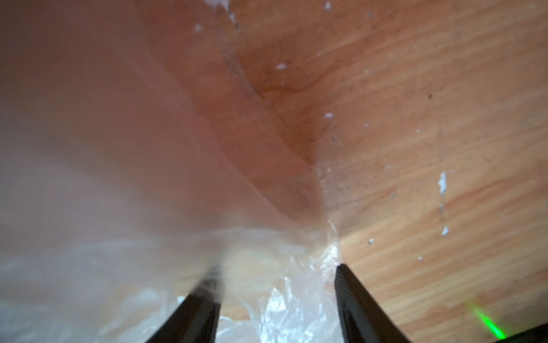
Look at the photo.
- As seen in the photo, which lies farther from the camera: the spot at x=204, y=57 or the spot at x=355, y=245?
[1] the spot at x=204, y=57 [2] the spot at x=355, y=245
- [2] the spot at x=355, y=245
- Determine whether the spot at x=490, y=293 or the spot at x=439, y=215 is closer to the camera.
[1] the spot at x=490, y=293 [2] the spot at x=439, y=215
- [2] the spot at x=439, y=215
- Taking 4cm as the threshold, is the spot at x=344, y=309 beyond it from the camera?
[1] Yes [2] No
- [1] Yes
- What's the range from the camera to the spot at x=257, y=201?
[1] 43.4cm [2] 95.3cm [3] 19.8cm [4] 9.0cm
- [4] 9.0cm
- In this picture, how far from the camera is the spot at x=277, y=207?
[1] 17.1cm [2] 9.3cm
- [2] 9.3cm
